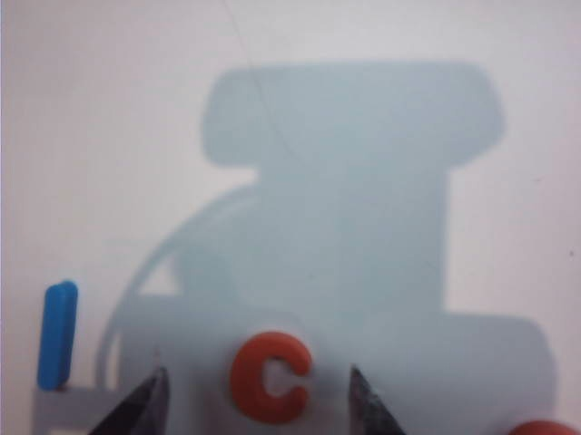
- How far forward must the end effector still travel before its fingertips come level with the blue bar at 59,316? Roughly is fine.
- Looks like 1 inch.
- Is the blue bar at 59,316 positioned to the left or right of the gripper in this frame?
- It's left for the blue bar at 59,316.
